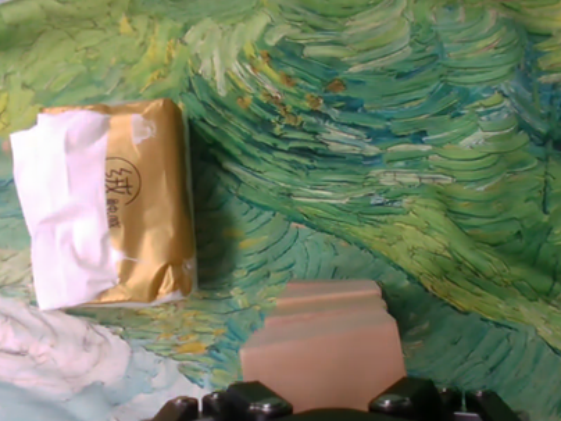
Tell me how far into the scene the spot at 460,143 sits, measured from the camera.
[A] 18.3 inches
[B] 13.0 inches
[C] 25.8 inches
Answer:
[A] 18.3 inches
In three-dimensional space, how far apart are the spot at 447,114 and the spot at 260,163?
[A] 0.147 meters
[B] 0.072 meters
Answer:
[A] 0.147 meters
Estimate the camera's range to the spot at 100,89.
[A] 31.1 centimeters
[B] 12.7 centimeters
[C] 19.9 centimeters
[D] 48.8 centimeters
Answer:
[D] 48.8 centimeters
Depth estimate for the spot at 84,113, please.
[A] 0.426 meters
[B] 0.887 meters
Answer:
[A] 0.426 meters
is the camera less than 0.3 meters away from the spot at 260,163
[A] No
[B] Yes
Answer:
[A] No
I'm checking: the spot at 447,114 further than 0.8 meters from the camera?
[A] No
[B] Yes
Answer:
[A] No
